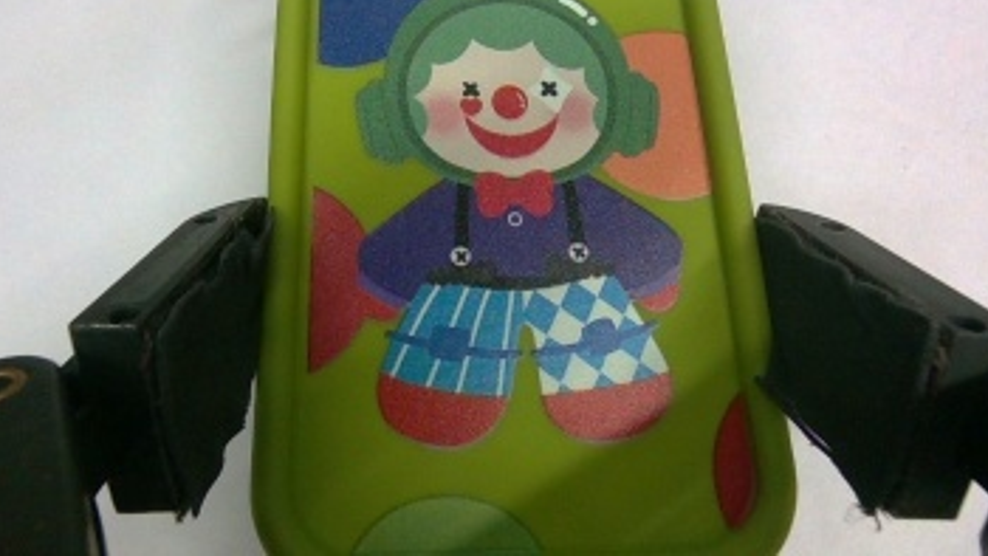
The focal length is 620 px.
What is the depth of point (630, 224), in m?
0.088
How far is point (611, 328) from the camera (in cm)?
8.4
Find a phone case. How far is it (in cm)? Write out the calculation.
Location: (515, 407)
Opposite edges: (278, 217), (749, 217)
Apparent size = 749 - 278 = 471 px
True size ≈ 6.7 cm
Distance from the camera = focal length × true size / apparent size = 620 × 6.7 / 471 = 8.8 cm
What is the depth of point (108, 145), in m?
0.161
